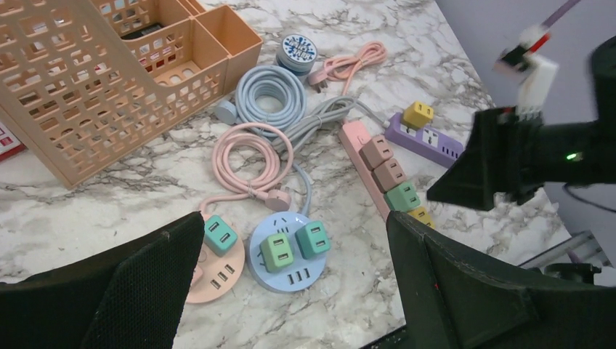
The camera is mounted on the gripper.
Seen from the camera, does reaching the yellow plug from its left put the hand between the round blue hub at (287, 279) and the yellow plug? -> yes
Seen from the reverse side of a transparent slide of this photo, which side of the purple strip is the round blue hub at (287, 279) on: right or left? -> right
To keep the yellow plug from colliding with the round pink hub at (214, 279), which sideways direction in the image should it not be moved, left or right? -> left
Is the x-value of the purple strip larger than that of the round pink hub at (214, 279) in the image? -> yes
